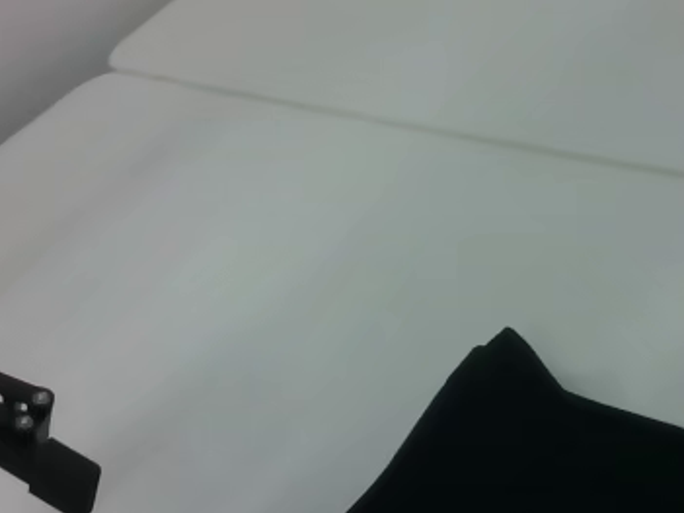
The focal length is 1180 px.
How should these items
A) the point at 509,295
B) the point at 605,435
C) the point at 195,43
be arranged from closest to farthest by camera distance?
the point at 605,435
the point at 509,295
the point at 195,43

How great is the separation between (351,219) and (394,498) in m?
0.195

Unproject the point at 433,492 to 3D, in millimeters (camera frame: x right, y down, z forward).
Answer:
(32, 84, 415)

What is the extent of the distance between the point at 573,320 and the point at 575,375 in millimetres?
31

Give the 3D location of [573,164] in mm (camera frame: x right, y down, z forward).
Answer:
(106, -42, 540)

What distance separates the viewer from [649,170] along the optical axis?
1.683 ft

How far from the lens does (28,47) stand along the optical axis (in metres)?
0.879

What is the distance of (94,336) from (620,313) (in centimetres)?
27.5

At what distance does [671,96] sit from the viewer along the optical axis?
1.798 ft

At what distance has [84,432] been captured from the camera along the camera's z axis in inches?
21.26

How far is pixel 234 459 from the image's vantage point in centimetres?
48.1

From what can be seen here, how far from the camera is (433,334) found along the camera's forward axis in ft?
1.607

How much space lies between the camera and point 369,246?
0.560 metres

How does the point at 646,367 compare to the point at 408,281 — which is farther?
the point at 408,281

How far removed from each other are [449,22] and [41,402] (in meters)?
0.401

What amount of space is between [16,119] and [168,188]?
9.77 inches

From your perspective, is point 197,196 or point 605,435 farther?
point 197,196

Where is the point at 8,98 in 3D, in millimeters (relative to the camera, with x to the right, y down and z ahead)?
(-235, -111, 881)

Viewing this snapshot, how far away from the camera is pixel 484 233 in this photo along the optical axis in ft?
1.737

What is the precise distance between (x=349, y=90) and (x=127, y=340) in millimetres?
203

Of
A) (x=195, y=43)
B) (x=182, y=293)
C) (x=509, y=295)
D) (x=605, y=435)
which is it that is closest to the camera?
(x=605, y=435)

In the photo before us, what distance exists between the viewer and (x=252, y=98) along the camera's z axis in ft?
2.407

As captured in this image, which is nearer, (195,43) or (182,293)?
(182,293)
